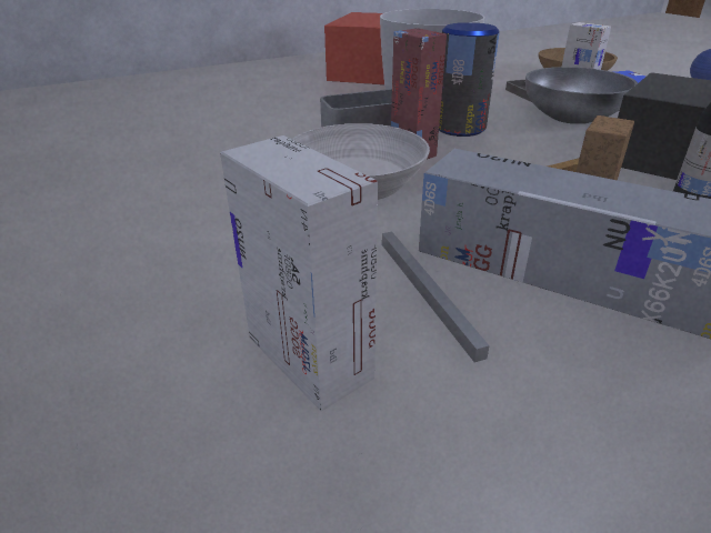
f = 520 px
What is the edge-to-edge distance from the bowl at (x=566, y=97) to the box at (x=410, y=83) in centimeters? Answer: 17.5cm
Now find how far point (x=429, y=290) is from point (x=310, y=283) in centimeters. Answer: 14.2cm
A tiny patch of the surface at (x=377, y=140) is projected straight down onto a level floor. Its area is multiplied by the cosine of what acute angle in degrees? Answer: 57 deg
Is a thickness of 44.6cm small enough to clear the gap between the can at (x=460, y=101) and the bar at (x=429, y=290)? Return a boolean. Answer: false
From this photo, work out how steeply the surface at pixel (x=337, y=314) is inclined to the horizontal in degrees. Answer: 90 deg
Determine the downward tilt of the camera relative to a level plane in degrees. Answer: 34 deg
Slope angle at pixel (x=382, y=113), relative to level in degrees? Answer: 90 deg
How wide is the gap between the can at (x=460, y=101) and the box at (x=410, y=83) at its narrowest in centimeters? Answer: 5.7cm
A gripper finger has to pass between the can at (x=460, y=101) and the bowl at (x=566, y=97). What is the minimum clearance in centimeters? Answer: 6.3cm
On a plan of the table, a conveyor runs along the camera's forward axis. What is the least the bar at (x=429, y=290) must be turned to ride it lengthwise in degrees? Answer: 20 deg
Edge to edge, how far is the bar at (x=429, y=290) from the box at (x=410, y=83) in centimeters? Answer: 17.5cm
